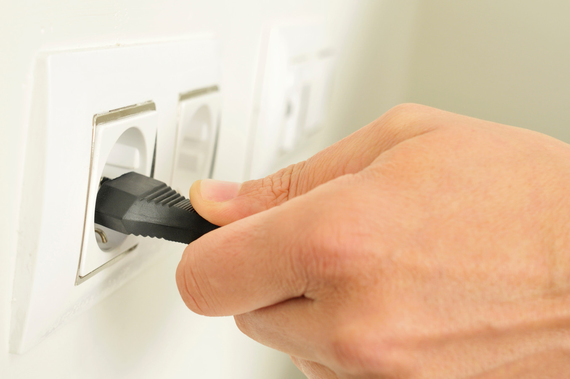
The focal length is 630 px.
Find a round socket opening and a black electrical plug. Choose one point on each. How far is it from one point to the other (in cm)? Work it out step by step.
Round socket opening: at (115, 168), depth ≈ 20.0 cm
Black electrical plug: at (147, 210), depth ≈ 18.4 cm
Offset in the image plane ≈ 1.9 cm
Depth offset = 20.0 - 18.4 = 1.6 cm
Total distance = √(offset in the image plane² + depth offset²) = √(1.9² + 1.6²) = 2.5 cm
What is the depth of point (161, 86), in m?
0.194
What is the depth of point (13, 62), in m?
0.145
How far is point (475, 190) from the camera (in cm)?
15.3
